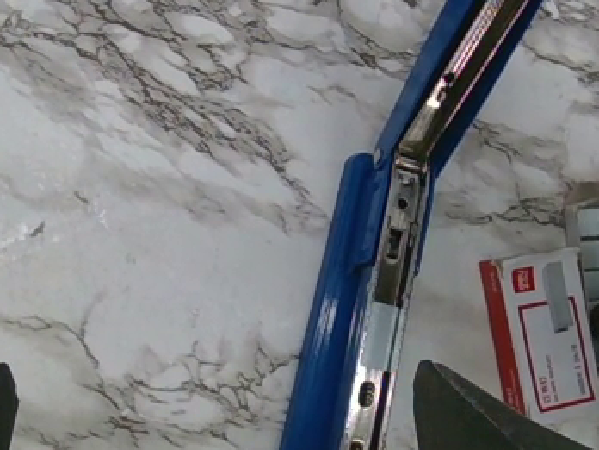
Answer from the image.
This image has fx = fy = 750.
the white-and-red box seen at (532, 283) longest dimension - 65 mm
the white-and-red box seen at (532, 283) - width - 39 mm
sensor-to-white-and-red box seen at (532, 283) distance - 297 mm
